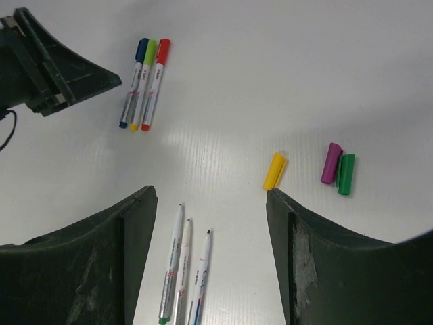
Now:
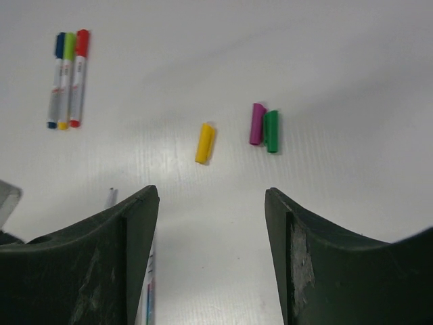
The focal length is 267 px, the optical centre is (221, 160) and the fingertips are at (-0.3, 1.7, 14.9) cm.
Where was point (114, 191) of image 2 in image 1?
[182, 207]
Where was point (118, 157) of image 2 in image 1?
[182, 168]
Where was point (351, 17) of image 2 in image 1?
out of view
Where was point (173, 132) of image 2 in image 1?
[243, 154]
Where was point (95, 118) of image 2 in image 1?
[165, 125]
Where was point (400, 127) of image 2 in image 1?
out of view
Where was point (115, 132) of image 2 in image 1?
[183, 143]
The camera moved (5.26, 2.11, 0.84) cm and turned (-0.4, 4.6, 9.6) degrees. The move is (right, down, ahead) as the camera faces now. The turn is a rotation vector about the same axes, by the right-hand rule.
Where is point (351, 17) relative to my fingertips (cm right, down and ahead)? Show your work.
Match in image 1: out of view, so can't triangulate
Estimated depth ≈ 26.6 cm
Right of the camera ≈ 13.1 cm
Down from the camera ≈ -14.5 cm
Offset = (right, down, depth) - fingertips = (13.1, -14.5, 26.6) - (-0.3, 1.7, 14.9) = (13.4, -16.2, 11.7) cm
If I closed now, would that point be between the fingertips? no
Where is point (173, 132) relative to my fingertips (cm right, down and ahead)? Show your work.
Match in image 1: (243, 154)
Lens distortion: small
Corrected for the turn = (243, 154) rotated by (0.4, -4.6, -9.6) degrees = (220, 150)
Disparity in x = 220 - 173 = 47 px
Pixels from centre = 220 - 221 = -1 px
Depth = (focal length · move right - pixels from centre · move ahead) / disparity = (267 · 5.26 - (-1) · 0.84) / 47 = (1404.42 - (-0.84)) / 47 = 1405.26 / 47 = 29.9 cm
Right of the camera = (x - centre x) · depth / focal length = (173 - 221) · 29.9 / 267 = -5.4 cm
Down from the camera = (y - centre y) · depth / focal length = (132 - 160) · 29.9 / 267 = -3.1 cm
Offset = (right, down, depth) - fingertips = (-5.4, -3.1, 29.9) - (-0.3, 1.7, 14.9) = (-5.1, -4.8, 15.0) cm
If I closed now, would that point be between the fingertips? no
